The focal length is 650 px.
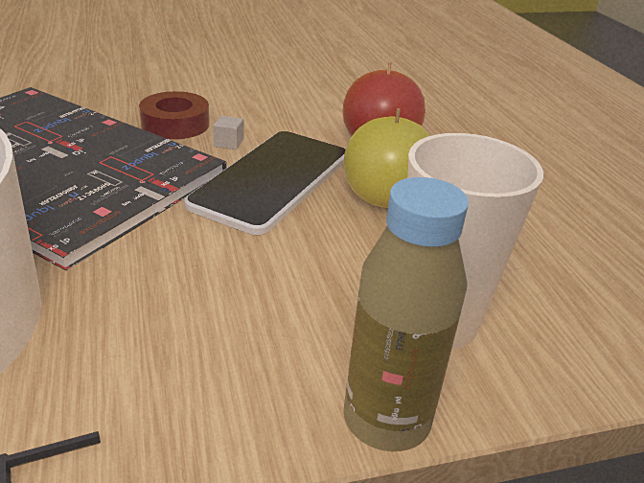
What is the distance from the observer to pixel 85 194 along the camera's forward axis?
1.479 ft

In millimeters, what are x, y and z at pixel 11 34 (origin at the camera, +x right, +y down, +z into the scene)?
(-360, -240, 741)

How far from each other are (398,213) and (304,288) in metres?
0.16

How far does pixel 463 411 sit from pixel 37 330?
233 millimetres

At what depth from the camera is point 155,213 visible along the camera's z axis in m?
0.46

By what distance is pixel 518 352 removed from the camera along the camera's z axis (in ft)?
1.20

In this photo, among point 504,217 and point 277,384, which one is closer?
point 504,217

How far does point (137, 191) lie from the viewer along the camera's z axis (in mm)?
459

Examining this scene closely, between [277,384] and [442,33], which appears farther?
[442,33]

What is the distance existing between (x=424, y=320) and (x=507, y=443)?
0.10 metres

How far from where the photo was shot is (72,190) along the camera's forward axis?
1.489ft

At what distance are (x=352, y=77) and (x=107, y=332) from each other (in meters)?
0.44

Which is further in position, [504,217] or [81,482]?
[504,217]

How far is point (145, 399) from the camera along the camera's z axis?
320 mm

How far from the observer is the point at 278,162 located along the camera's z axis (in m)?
0.51

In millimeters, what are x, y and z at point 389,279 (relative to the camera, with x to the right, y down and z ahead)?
(27, 15, 256)

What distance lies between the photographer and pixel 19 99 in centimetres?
57.3
